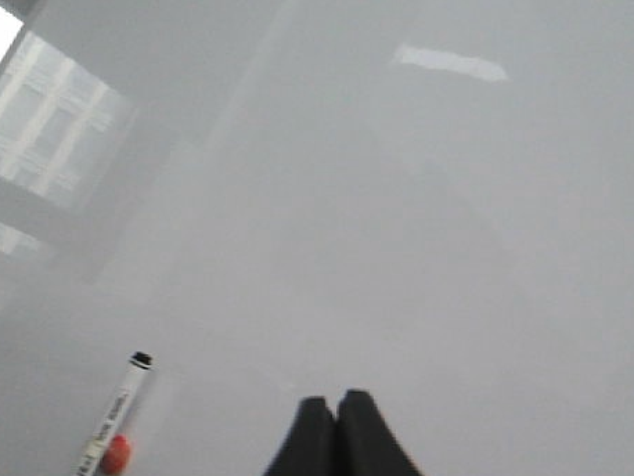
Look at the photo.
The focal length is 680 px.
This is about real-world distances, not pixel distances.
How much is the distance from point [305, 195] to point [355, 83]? That's roughly 3.6 inches.
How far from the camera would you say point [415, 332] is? 16.1 inches or so.
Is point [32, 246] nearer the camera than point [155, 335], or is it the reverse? Closer: point [155, 335]
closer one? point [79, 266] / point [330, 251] Point [330, 251], I think.
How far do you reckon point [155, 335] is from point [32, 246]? Around 8.9 inches.
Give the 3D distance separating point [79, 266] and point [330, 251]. My estimate is 10.9 inches.
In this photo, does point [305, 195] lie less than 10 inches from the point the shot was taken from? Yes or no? no
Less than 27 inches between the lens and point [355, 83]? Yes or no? yes
